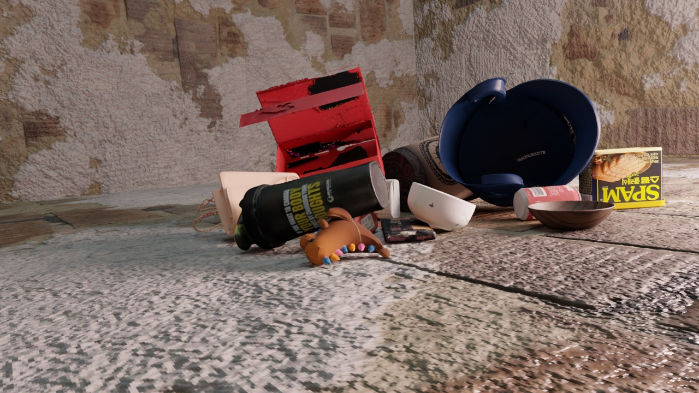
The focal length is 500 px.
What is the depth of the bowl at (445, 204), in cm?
78.7
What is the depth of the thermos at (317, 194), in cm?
71.0
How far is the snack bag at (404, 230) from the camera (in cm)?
78.3
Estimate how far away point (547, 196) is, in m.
0.810
